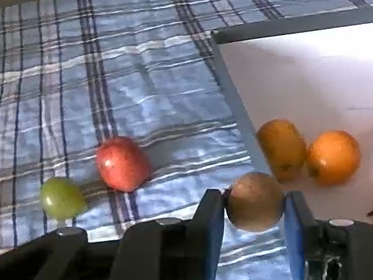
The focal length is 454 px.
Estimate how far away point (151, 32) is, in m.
0.45
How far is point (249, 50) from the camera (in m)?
0.38
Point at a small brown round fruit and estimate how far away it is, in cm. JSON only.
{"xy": [254, 210], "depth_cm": 14.5}
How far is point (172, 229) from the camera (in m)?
0.11
